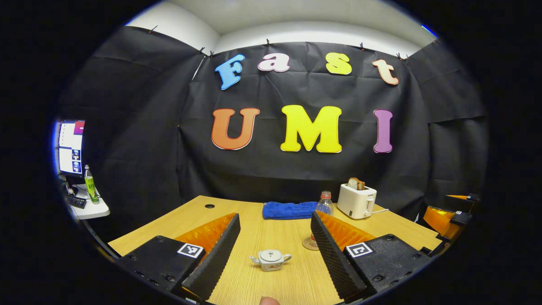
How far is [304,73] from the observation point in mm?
827

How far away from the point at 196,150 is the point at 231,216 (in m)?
0.876

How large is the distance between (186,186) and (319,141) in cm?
93.3

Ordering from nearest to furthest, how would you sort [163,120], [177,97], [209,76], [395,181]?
[395,181]
[163,120]
[177,97]
[209,76]

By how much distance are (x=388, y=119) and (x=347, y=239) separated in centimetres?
95.2

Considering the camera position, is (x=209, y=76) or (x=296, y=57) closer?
(x=296, y=57)

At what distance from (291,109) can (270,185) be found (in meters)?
0.519

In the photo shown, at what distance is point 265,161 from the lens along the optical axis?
0.824m

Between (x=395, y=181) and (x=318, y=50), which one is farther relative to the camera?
(x=318, y=50)

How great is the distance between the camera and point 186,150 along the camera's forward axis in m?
0.894

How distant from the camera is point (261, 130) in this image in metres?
0.858

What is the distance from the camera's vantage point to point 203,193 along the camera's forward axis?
879 mm

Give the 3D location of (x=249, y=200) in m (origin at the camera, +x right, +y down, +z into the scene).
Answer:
(-0.133, 0.328, 0.832)

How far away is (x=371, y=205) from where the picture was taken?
0.505 m

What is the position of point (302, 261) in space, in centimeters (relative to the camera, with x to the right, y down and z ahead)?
(8.4, 35.6, 29.8)

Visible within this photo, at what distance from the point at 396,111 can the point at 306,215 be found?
36.51 inches

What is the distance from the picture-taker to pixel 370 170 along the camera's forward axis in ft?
2.327

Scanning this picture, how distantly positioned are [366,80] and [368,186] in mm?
792

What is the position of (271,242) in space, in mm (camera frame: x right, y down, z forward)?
(-3, 350, 413)

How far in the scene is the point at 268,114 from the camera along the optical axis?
34.02 inches

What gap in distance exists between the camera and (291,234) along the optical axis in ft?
1.537

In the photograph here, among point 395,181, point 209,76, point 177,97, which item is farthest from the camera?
point 209,76

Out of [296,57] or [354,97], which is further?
[296,57]
